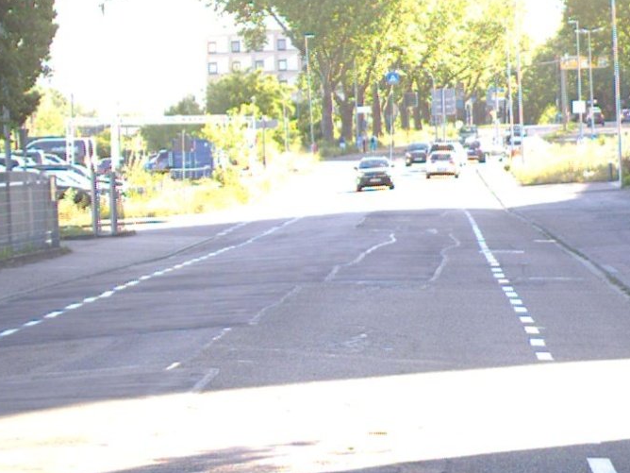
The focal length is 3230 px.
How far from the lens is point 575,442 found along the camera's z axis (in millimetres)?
18806

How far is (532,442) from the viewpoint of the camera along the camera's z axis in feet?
61.6

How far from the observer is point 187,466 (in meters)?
16.7

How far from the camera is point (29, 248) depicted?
59.8 m

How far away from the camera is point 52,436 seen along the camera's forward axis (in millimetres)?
19383
